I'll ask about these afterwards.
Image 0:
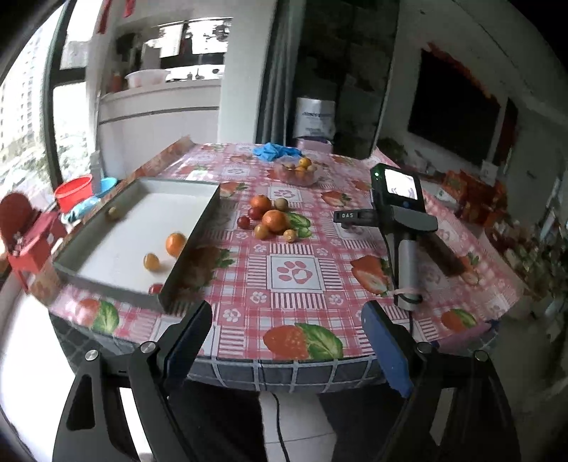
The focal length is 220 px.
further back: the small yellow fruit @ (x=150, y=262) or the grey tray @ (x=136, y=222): The grey tray.
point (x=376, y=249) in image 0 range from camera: 37.4 cm.
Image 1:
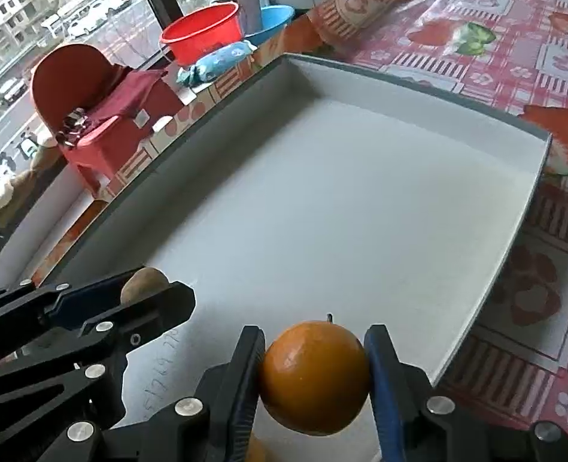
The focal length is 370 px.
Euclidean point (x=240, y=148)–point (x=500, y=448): 25.0 cm.
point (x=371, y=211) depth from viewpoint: 20.6 cm.
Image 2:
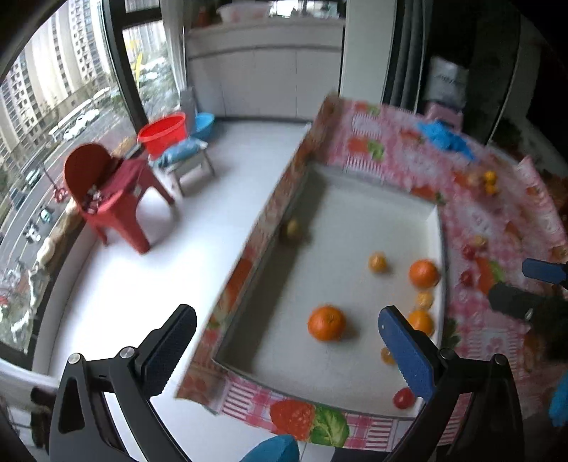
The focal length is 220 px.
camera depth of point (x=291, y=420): 16.6 cm.
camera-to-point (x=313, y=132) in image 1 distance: 25.9 cm.
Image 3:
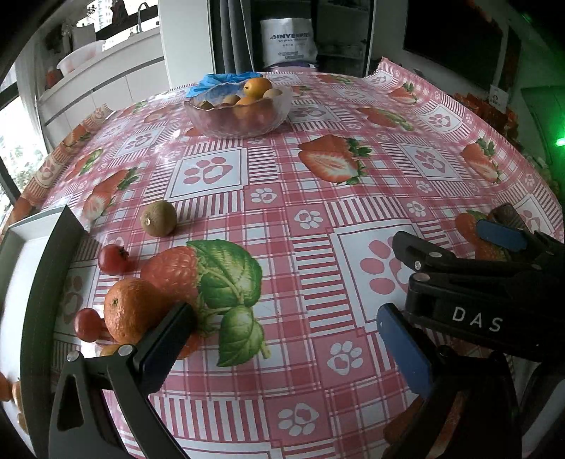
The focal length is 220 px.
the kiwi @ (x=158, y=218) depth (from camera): 13.0 cm.
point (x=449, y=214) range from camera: 16.1 cm.
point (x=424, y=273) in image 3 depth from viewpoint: 7.7 cm.
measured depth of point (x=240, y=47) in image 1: 115.6 cm.
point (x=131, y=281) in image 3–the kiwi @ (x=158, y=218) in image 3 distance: 5.2 cm.
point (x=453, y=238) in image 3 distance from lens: 14.5 cm.
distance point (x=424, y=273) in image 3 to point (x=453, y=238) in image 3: 11.1 cm.
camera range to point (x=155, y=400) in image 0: 4.5 cm.
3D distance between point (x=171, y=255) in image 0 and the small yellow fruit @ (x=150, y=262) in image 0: 3.4 cm.
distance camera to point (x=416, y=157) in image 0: 215.5 cm.
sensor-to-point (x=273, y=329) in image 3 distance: 11.0 cm.
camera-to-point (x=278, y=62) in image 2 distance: 109.3 cm.
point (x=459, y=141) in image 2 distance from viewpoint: 43.9 cm.
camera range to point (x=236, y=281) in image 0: 27.6 cm.
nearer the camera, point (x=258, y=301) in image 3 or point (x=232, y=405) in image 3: Point (x=232, y=405) in image 3.
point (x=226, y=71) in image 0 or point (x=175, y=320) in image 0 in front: Point (x=175, y=320) in image 0.
